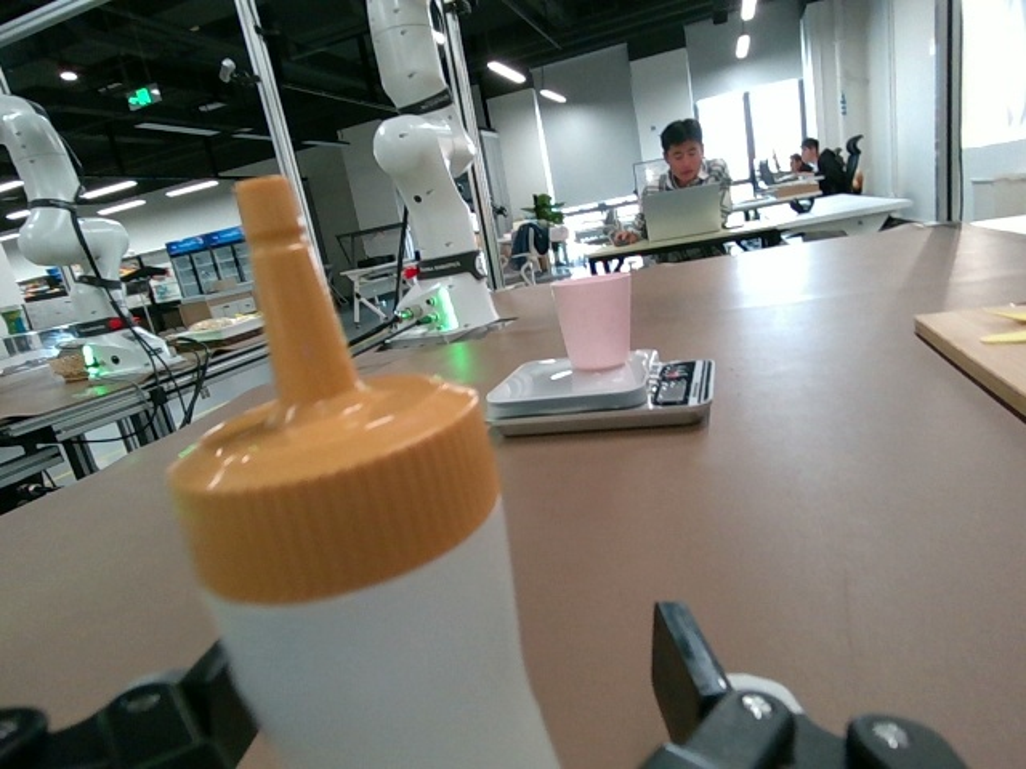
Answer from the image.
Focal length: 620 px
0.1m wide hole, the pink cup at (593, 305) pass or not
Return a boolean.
True
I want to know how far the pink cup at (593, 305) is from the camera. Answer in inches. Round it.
22in.
